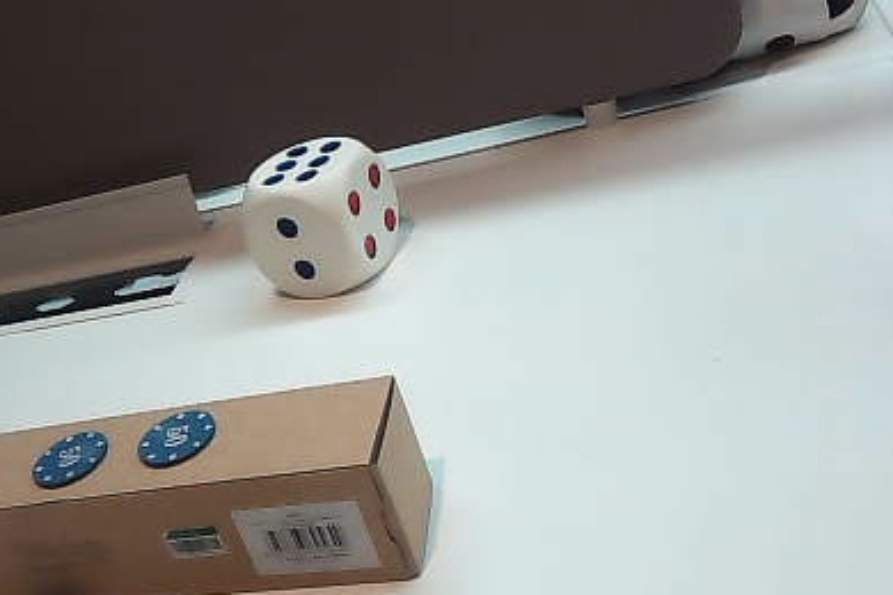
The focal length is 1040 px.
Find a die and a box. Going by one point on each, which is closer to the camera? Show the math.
Die: at (321, 209), depth ≈ 66.1 cm
Box: at (307, 493), depth ≈ 44.7 cm
Compare the depths: 44.7 < 66.1
Closer: box
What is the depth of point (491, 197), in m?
0.74
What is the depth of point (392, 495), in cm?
44.5
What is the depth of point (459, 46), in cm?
76.3
